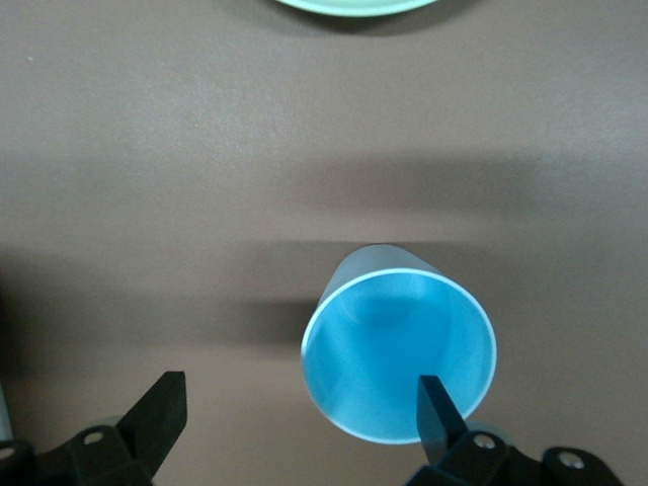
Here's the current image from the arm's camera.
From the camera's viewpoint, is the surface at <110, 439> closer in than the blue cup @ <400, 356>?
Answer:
yes
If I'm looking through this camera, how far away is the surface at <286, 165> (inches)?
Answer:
8.6 in
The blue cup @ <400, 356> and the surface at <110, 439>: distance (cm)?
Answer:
14.7 cm
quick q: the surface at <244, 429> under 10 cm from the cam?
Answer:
no
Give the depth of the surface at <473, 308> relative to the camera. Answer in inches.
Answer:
6.1 in
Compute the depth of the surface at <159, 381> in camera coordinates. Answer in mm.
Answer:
139 mm
